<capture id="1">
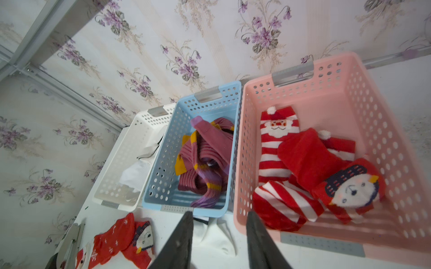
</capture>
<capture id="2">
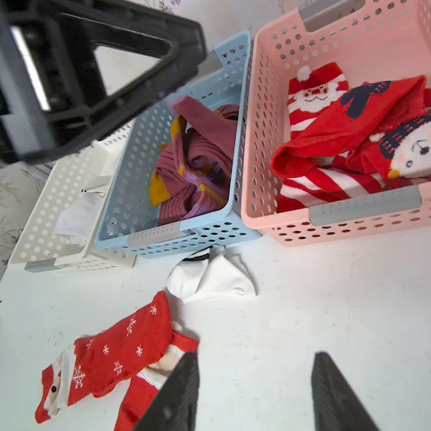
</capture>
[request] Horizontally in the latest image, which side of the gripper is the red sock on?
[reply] left
